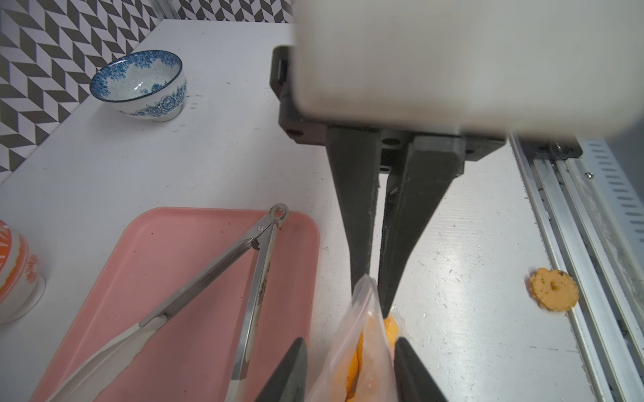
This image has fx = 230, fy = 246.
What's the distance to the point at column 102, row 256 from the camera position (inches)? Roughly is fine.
10 inches
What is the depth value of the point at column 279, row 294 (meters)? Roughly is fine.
0.23 meters
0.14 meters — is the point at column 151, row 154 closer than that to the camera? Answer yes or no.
No
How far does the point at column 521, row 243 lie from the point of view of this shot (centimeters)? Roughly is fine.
25 centimeters
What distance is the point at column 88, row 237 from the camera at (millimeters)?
265 millimeters
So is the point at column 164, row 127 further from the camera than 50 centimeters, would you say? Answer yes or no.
No
